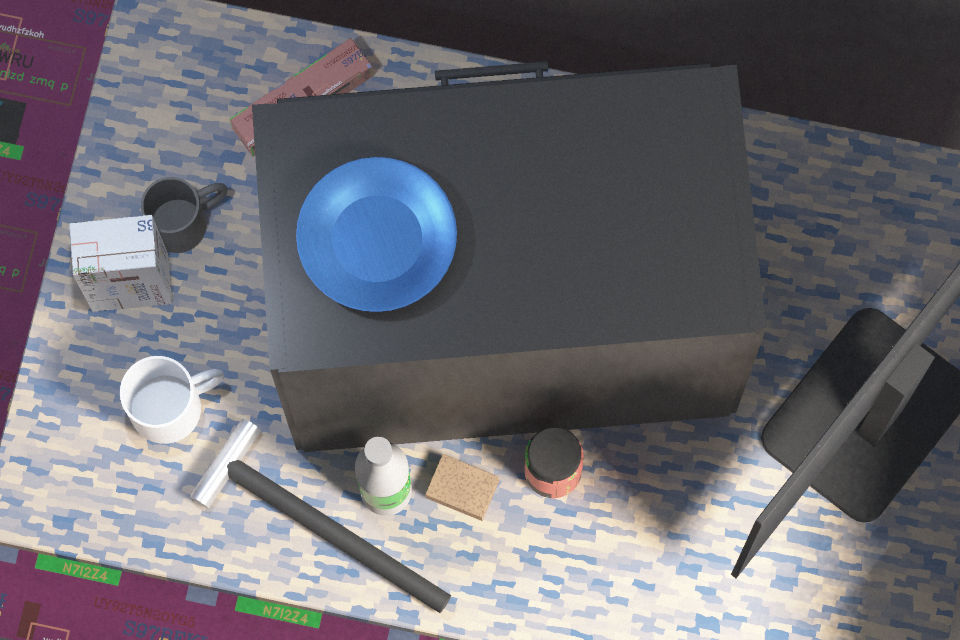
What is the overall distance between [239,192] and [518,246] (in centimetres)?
55.7

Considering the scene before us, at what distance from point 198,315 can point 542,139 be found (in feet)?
1.904

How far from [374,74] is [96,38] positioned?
110.8 cm

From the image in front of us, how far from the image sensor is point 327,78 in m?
3.541

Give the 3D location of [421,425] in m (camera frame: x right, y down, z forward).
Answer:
(-0.067, 0.121, 3.378)

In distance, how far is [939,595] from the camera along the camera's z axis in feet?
11.214

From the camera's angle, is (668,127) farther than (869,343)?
No

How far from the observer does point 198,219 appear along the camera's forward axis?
3.465 m

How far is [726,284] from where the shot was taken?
3.091m

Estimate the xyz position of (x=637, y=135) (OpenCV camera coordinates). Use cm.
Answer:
(16.7, -19.6, 313.3)

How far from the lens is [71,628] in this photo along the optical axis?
14.264 ft

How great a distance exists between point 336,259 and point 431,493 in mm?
435

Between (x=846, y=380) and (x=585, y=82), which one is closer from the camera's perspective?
(x=585, y=82)

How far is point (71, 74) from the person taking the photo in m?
4.562

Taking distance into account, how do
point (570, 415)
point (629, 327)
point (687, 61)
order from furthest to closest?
point (687, 61) → point (570, 415) → point (629, 327)

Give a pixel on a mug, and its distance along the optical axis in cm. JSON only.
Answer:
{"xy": [179, 211], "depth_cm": 353.5}

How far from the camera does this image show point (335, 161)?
10.262ft

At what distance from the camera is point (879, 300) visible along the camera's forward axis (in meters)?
3.506
